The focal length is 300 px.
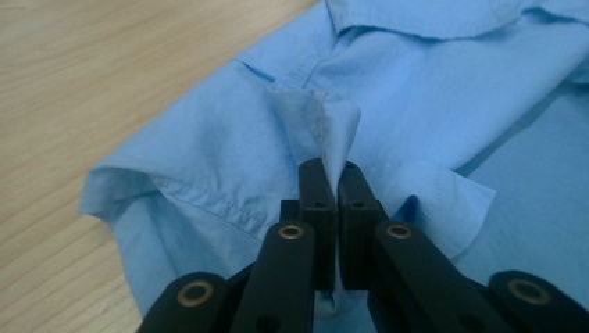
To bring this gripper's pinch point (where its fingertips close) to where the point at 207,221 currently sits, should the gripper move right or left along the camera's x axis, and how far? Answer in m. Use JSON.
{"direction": "left", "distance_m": 0.043}

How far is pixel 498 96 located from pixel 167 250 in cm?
15.8

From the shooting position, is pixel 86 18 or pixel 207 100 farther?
pixel 86 18

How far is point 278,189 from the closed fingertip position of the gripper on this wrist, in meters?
0.021

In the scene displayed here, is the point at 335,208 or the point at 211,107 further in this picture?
the point at 211,107

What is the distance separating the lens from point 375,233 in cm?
7.1

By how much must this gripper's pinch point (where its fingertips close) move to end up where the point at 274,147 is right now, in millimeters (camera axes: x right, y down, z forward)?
(-19, -15, 24)

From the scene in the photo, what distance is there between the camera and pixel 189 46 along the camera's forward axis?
17.7 centimetres

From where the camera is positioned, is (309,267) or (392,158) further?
(392,158)

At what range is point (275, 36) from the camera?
0.167 m

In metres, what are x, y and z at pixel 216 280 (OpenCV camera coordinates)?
(-0.016, 0.023, 0.060)

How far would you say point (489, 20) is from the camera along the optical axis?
0.539ft

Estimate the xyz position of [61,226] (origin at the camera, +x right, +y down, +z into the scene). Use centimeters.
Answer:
(-10.4, 2.8, 13.4)

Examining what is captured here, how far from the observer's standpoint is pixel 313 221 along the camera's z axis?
7.8 centimetres

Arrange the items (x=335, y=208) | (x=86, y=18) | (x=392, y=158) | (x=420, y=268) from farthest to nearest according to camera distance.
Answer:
(x=86, y=18) → (x=392, y=158) → (x=335, y=208) → (x=420, y=268)

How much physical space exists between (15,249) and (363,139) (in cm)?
16.1

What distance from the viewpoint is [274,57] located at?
163 mm

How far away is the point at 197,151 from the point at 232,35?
90 mm

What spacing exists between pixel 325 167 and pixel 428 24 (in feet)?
0.390

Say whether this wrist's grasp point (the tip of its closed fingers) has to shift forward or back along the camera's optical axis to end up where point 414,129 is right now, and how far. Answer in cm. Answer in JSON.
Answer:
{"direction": "forward", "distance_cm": 2.5}

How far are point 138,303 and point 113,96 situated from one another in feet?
0.380

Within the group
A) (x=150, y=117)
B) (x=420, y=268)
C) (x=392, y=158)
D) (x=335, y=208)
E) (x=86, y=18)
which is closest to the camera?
(x=420, y=268)

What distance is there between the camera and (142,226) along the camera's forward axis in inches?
4.49

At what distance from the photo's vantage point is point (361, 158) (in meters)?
0.130

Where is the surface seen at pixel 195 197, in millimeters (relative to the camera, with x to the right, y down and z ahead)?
(-38, 12, 115)

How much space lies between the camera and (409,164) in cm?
12.2
